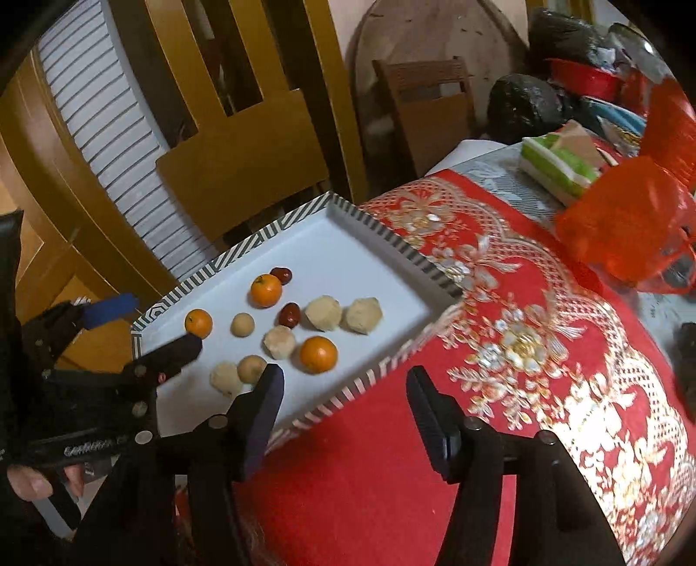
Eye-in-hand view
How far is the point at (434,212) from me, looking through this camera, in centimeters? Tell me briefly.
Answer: The depth of the point at (434,212) is 32.9 cm.
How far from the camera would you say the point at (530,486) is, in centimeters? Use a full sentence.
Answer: Along the camera's viewing axis, the point at (530,486) is 4.9 cm out.
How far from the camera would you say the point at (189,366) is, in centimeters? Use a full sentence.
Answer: The point at (189,366) has a depth from the camera of 26.1 cm.
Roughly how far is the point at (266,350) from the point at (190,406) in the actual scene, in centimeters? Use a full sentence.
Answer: In the real scene, the point at (266,350) and the point at (190,406) are separated by 10.7 cm, point to point.
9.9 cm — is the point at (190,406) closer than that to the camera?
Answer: no
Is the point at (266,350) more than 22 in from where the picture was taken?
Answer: no
